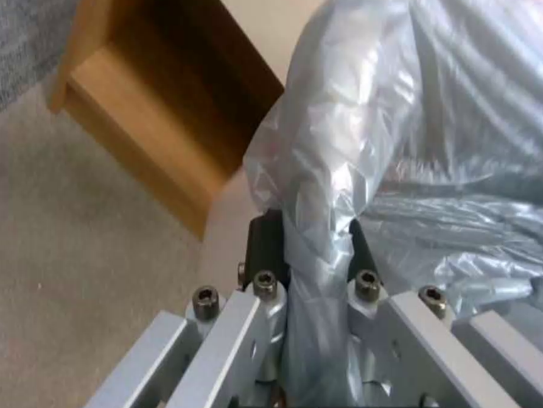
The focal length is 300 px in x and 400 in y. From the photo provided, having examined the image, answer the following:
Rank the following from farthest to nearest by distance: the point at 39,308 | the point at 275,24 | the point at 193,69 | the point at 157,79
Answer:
1. the point at 193,69
2. the point at 157,79
3. the point at 39,308
4. the point at 275,24

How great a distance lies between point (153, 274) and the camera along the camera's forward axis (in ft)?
1.462

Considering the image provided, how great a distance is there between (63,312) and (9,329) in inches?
1.92

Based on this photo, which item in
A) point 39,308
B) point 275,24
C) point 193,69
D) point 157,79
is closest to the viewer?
point 275,24

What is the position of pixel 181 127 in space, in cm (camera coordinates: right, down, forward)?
(-14.8, -9.5, 48.9)

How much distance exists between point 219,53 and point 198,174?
251mm

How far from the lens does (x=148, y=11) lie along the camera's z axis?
1.697 ft

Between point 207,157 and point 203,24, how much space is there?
0.241m

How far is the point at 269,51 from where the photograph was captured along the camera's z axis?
307 millimetres

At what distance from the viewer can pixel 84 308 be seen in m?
0.369

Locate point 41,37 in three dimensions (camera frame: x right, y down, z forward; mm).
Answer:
(-344, -186, 440)

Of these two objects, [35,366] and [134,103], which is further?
[134,103]

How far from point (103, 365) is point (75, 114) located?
0.868 ft

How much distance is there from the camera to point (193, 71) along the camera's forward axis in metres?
0.555

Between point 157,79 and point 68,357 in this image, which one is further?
point 157,79

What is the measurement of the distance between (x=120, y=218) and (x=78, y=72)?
0.157 meters

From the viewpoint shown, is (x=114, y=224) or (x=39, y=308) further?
(x=114, y=224)

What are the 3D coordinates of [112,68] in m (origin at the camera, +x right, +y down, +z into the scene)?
(-0.231, -0.148, 0.428)

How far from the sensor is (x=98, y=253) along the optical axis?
40.0cm

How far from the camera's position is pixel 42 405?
0.312m

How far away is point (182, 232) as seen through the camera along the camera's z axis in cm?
50.3

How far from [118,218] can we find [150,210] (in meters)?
0.052

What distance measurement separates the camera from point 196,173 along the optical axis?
483 mm
